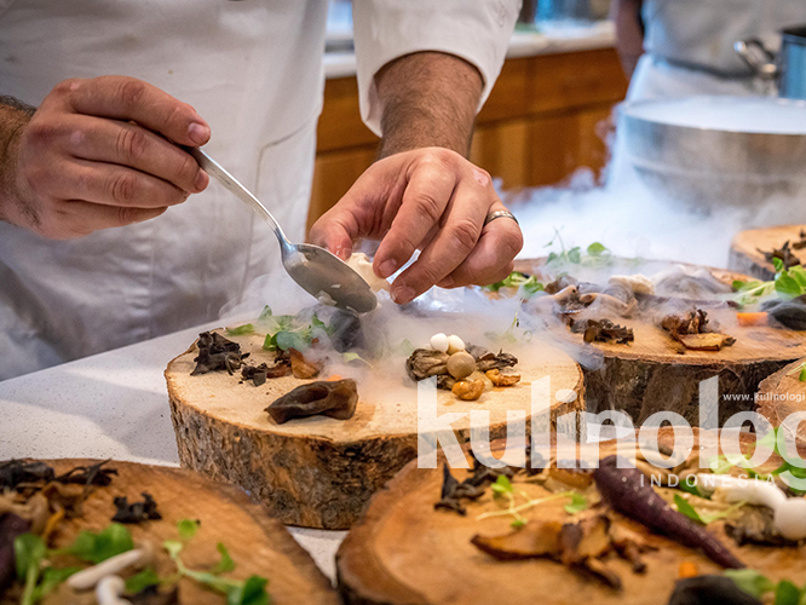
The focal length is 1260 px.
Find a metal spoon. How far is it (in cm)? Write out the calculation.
Pixel: (300, 254)
Edge pixels: (186, 148), (366, 312)
Size in pixels = √((366 - 186)² + (312 - 148)²) = 244 px
Physical size ≈ 16.0 cm
Depth = focal length · physical size / size in pixels = 1260 · 16.0 / 244 = 82.6 cm
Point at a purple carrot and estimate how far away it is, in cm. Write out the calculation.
Pixel: (655, 510)
Edge pixels: (597, 470), (740, 568)
Size in pixels = √((740 - 597)² + (568 - 470)²) = 173 px
Physical size ≈ 8.9 cm
Depth = focal length · physical size / size in pixels = 1260 · 8.9 / 173 = 64.8 cm
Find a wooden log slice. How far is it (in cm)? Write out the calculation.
Pixel: (328, 444)
Edge pixels: (179, 448), (582, 408)
Size in pixels = √((582 - 179)² + (448 - 408)²) = 405 px
Physical size ≈ 23.4 cm
Depth = focal length · physical size / size in pixels = 1260 · 23.4 / 405 = 72.8 cm
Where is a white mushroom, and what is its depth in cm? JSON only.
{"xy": [767, 496], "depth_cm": 64.4}
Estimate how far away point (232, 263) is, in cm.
106.5
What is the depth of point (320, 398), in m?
0.735
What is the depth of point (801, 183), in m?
1.123
